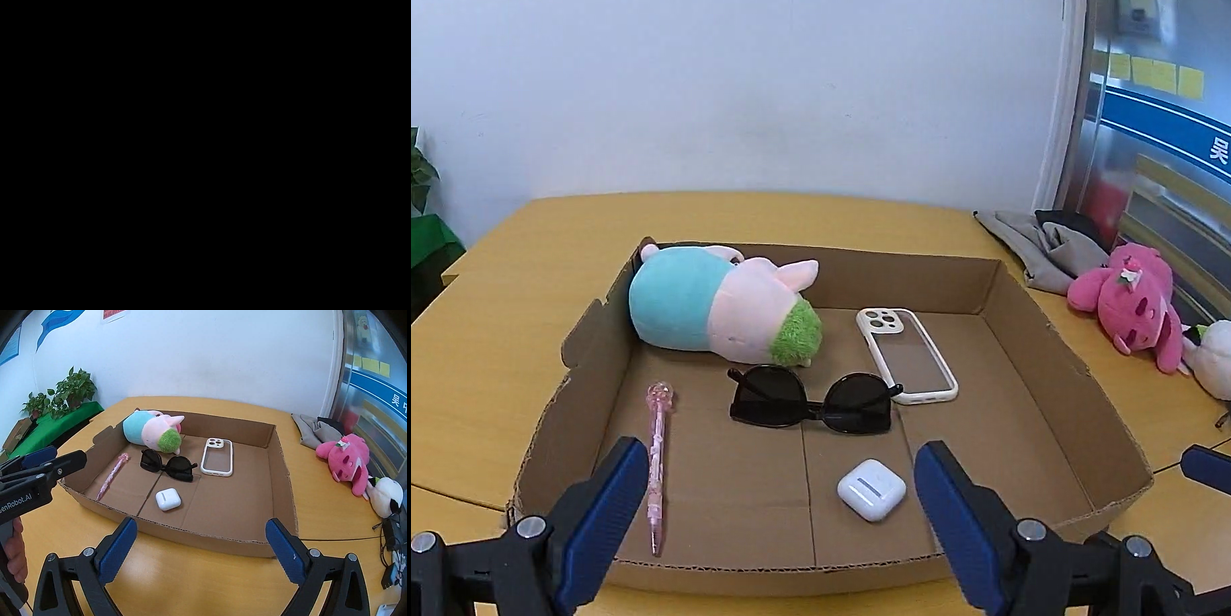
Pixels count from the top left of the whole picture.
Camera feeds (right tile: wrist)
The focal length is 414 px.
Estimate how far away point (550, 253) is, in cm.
61.4
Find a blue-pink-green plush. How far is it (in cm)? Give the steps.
Pixel: (712, 308)
Edges: (629, 290), (820, 317)
Size in the image = sqrt((820 - 629)^2 + (317 - 290)^2) = 193 px
Actual size ≈ 17.7 cm
Depth = focal length * actual size / size in the image = 414 * 17.7 / 193 = 38.0 cm
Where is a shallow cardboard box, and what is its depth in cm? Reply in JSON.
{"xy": [1102, 406], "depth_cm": 27.8}
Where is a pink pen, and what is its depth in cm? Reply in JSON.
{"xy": [658, 456], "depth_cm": 29.9}
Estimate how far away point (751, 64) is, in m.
0.735
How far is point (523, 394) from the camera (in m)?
0.354
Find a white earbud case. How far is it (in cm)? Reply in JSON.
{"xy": [870, 490], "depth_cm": 27.5}
